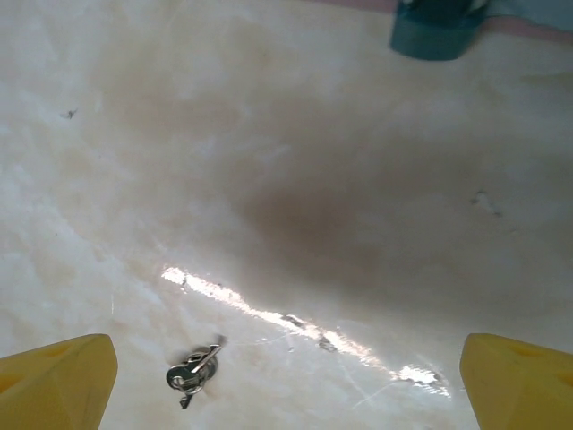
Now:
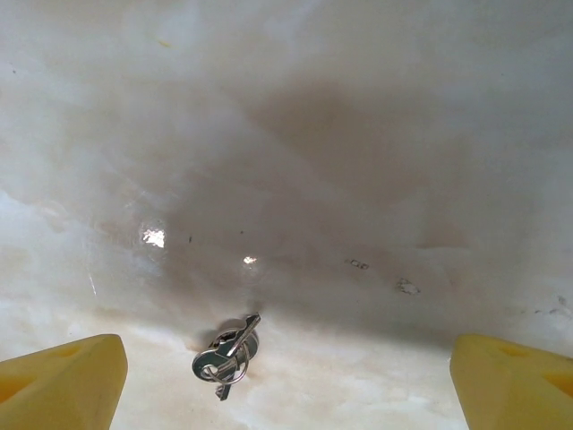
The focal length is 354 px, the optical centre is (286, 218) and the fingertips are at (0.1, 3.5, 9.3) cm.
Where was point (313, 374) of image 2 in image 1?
[252, 400]
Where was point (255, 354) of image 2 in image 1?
[213, 375]
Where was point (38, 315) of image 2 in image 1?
[70, 317]
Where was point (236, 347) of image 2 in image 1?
[200, 366]
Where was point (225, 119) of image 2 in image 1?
[220, 208]
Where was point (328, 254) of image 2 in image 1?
[274, 310]
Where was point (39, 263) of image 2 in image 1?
[81, 280]
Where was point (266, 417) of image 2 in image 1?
[213, 429]
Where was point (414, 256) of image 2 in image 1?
[333, 323]
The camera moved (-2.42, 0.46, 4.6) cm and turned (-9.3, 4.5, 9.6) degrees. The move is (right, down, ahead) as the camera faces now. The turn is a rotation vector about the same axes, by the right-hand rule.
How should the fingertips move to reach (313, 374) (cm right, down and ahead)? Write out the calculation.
Same point in image 1: (252, 400)
Lens distortion: small
Without the rotation = (252, 400) rotated by (9.3, -4.5, -9.6) degrees = (251, 339)
Parallax in x = 251 - 313 = -62 px
Pixels from centre = 251 - 286 = -35 px
Depth = (focal length * move right - pixels from centre * move ahead) / parallax = (354 * (-2.42) - (-35) * 4.6) / (-62) = (-856.68 - (-161)) / (-62) = -695.68 / (-62) = 11.2 cm
Right of the camera = (x - centre x) * depth / focal length = (313 - 286) * 11.2 / 354 = 0.9 cm
Down from the camera = (y - centre y) * depth / focal length = (374 - 218) * 11.2 / 354 = 4.9 cm
From the fingertips = (right, down, depth) - fingertips = (0.9, 4.9, 11.2) - (0.1, 3.5, 9.3) = (0.8, 1.4, 1.9) cm
If I closed now, would that point be between the fingertips? no
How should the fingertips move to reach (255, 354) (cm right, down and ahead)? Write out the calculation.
Same point in image 1: (213, 375)
Lens distortion: small
Without the rotation = (213, 375) rotated by (9.3, -4.5, -9.6) degrees = (210, 324)
Parallax in x = 210 - 255 = -45 px
Pixels from centre = 210 - 286 = -76 px
Depth = (focal length * move right - pixels from centre * move ahead) / parallax = (354 * (-2.42) - (-76) * 4.6) / (-45) = (-856.68 - (-349.6)) / (-45) = -507.08 / (-45) = 11.3 cm
Right of the camera = (x - centre x) * depth / focal length = (255 - 286) * 11.3 / 354 = -1.0 cm
Down from the camera = (y - centre y) * depth / focal length = (354 - 218) * 11.3 / 354 = 4.3 cm
From the fingertips = (right, down, depth) - fingertips = (-1.0, 4.3, 11.3) - (0.1, 3.5, 9.3) = (-1.1, 0.8, 2.0) cm
If I closed now, would that point be between the fingertips? maybe
